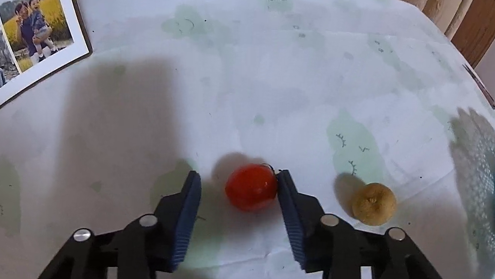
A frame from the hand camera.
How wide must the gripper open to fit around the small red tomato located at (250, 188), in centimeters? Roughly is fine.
3 cm
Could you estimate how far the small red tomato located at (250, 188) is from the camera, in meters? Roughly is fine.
0.11 m
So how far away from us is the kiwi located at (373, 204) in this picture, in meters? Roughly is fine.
0.11 m
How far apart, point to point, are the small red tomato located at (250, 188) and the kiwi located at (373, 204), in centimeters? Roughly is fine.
7 cm
